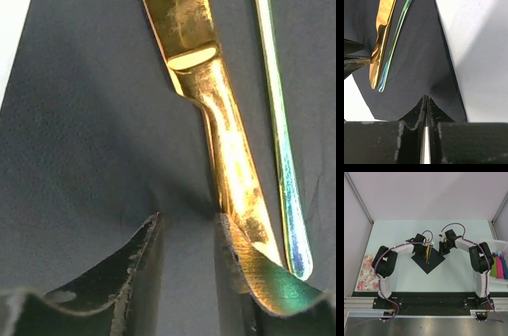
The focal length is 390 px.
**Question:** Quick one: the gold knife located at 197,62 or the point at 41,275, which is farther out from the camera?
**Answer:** point at 41,275

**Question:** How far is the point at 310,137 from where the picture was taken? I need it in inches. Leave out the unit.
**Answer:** 5.8

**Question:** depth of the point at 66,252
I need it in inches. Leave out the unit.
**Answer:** 6.1

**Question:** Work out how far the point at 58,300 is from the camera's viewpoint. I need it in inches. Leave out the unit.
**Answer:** 2.8

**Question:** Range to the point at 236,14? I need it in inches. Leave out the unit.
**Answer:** 5.0

